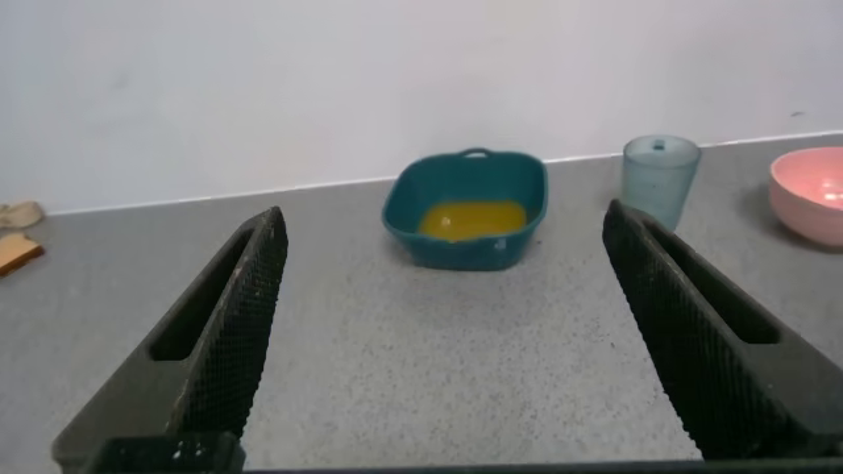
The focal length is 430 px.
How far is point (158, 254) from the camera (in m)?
0.737
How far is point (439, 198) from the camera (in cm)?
67.9
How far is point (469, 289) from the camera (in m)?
0.540
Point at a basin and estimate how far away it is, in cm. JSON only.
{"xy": [402, 217], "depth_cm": 61.0}
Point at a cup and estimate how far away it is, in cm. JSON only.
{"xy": [660, 178], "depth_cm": 49.9}
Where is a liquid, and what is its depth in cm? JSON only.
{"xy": [470, 217], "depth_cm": 65.4}
